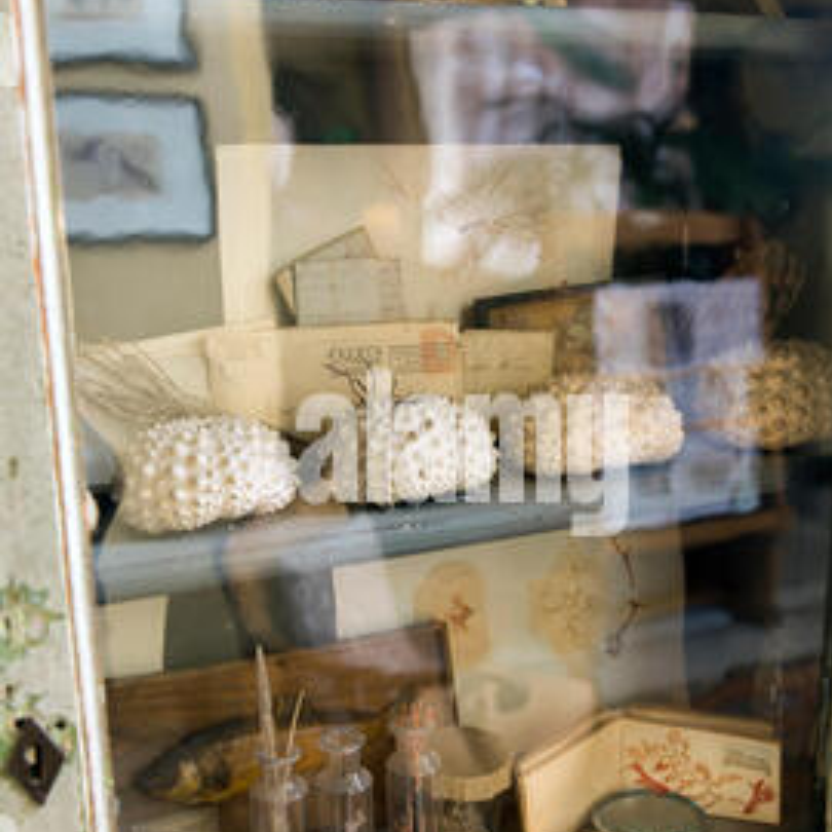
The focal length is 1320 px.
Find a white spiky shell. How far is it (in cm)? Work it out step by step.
Pixel: (204, 473)
Edge pixels: (124, 485), (294, 463)
Span in the image = sqrt((294 - 124)^2 + (485 - 463)^2) = 171 px
Real span ≈ 7.9 cm
Depth = focal length * real span / span in the image = 1320 * 7.9 / 171 = 61.0 cm
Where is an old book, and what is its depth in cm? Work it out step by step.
Pixel: (654, 765)
Edge pixels: (519, 784), (781, 756)
Span in the image = sqrt((781 - 519)^2 + (784 - 756)^2) = 263 px
Real span ≈ 15.4 cm
Depth = focal length * real span / span in the image = 1320 * 15.4 / 263 = 77.3 cm
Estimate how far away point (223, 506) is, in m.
0.615
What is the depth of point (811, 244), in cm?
71.9
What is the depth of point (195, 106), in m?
0.649
